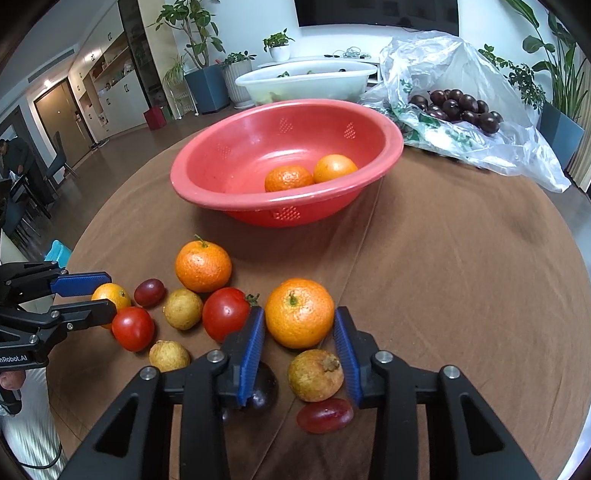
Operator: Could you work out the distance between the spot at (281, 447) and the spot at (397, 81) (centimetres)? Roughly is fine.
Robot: 36 centimetres or so.
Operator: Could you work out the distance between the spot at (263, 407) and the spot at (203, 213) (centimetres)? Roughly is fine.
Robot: 18 centimetres or so.
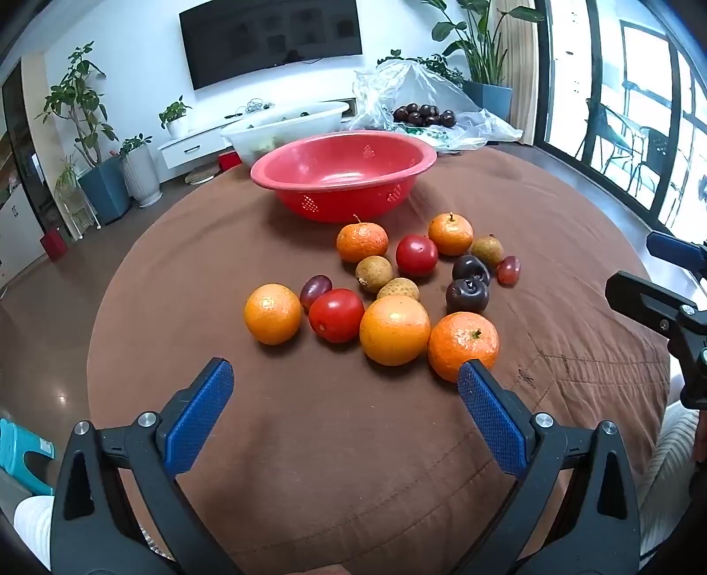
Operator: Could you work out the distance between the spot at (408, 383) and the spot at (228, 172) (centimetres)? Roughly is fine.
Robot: 48 centimetres or so.
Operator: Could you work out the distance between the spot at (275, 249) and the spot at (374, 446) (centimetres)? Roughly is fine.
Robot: 19 centimetres or so.
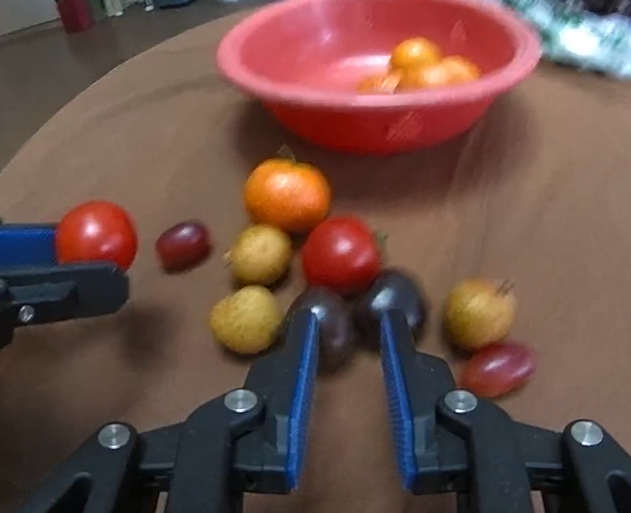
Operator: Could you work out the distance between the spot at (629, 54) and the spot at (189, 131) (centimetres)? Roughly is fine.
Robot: 34 centimetres or so.
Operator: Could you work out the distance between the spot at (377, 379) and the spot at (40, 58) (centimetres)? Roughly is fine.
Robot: 313 centimetres or so.
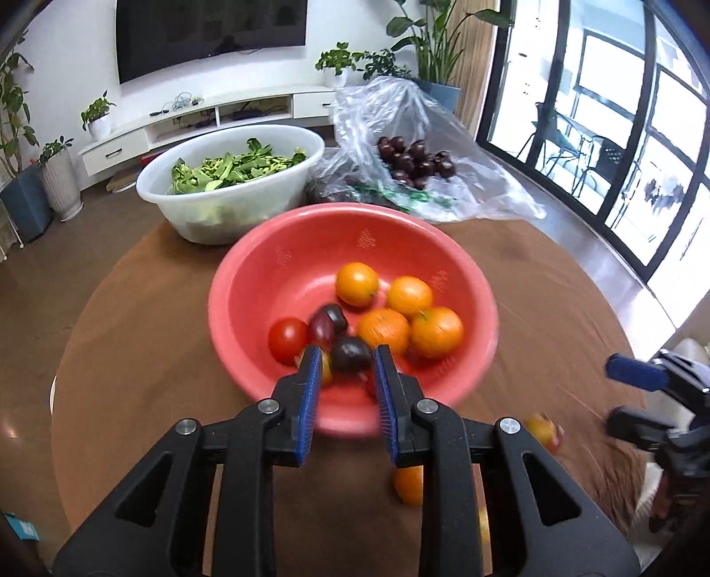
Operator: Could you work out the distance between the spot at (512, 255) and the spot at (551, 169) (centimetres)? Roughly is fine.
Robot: 241 centimetres or so.
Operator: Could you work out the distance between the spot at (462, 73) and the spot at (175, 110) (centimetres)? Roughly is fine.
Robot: 231 centimetres or so.
